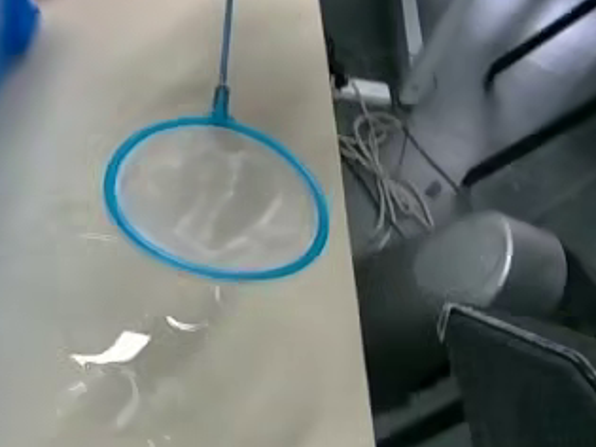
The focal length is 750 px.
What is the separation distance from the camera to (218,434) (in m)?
0.26

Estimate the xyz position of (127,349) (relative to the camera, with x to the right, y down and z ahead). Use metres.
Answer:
(-0.064, 0.048, 0.274)

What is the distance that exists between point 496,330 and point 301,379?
7.74 inches

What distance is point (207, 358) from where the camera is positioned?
0.28 meters

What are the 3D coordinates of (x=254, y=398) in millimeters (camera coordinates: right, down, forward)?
(-16, 65, 272)

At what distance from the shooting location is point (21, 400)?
0.25 metres

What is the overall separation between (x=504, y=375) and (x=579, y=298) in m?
0.37

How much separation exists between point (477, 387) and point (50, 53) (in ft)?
1.17

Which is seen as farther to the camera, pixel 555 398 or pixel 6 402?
pixel 6 402

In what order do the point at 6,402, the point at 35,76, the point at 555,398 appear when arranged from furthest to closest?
the point at 35,76 > the point at 6,402 > the point at 555,398

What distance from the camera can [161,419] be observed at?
0.840 feet

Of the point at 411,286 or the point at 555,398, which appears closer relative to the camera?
the point at 555,398

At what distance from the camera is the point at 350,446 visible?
0.875ft

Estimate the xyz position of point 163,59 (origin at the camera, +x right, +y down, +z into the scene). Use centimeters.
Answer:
(-7.6, -9.2, 42.2)

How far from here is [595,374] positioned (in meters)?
0.08

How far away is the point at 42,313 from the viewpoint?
0.28 m

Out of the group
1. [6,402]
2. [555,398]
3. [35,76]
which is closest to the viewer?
[555,398]

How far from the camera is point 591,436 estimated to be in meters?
0.07

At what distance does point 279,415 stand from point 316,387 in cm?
2.1

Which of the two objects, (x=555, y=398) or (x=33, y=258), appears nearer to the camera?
(x=555, y=398)

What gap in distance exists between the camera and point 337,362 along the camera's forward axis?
0.961 feet

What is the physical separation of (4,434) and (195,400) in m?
0.07

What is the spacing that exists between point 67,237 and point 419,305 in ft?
0.73
